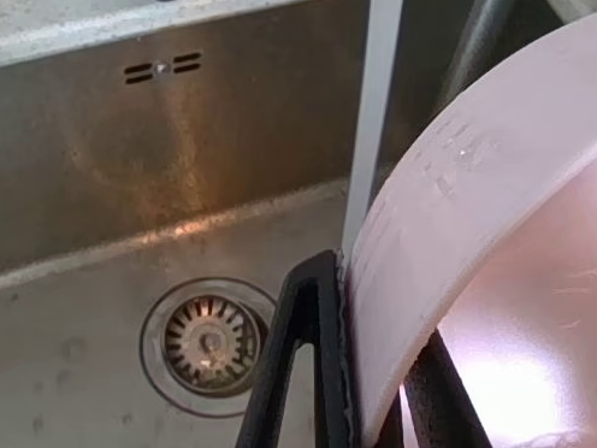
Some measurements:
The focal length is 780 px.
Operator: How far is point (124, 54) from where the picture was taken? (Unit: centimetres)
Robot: That's 46.0 centimetres.
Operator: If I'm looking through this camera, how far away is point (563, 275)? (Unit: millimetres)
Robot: Maybe 161 millimetres.
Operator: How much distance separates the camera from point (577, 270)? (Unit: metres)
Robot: 0.161 metres.
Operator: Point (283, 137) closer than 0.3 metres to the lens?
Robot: No.
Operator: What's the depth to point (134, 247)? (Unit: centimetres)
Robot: 59.0 centimetres or so.
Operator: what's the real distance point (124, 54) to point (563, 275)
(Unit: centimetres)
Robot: Close to 35.3 centimetres.
